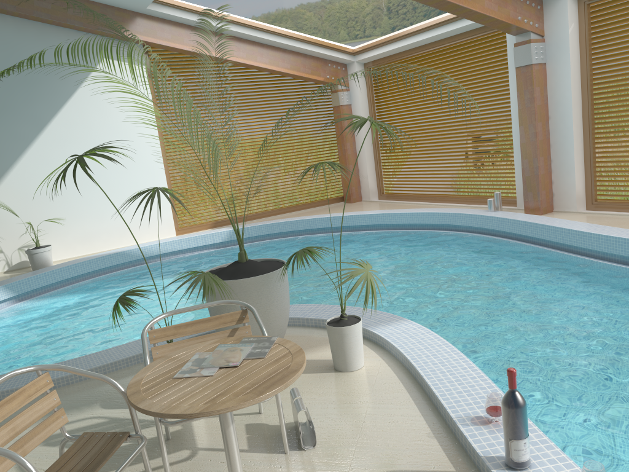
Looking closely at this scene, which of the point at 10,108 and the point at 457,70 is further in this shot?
the point at 457,70

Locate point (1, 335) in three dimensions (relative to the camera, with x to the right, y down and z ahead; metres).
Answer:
(-3.73, 1.19, 6.49)

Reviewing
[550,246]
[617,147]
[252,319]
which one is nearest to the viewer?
[252,319]

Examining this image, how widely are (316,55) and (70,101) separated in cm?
496

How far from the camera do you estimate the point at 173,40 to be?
10066 millimetres

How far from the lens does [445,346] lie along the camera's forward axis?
367 centimetres

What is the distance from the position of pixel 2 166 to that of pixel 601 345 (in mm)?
9153

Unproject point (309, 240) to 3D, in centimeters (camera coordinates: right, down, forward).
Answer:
(-8, 8, 997)

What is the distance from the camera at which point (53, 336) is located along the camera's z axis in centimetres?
619

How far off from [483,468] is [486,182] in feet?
48.1

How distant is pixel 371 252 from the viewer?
835 cm

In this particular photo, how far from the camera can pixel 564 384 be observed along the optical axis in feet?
11.9

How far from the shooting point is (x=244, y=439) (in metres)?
2.99

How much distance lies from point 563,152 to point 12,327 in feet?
25.8

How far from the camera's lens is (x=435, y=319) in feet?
16.9

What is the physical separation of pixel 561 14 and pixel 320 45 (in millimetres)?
4952

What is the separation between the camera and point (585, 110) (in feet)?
25.5

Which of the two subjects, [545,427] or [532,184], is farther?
[532,184]

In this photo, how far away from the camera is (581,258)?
21.5ft

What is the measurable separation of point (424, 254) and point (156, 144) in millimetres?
5634

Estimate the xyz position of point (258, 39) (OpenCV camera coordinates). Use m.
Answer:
(-1.11, -3.87, 10.75)

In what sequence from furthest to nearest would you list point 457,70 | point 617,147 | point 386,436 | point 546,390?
1. point 457,70
2. point 617,147
3. point 546,390
4. point 386,436

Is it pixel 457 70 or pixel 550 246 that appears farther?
pixel 457 70
